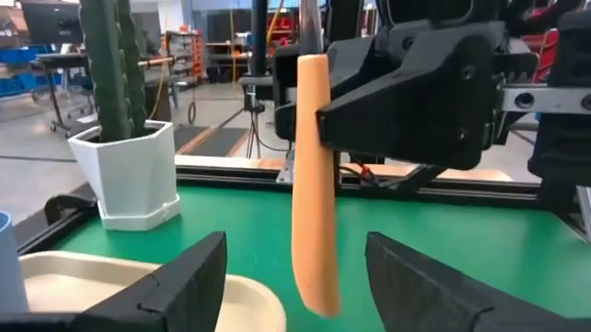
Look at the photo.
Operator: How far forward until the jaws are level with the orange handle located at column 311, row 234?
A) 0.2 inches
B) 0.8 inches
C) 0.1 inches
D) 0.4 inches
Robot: B
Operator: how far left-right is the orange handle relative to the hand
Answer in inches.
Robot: right: 0.3 inches
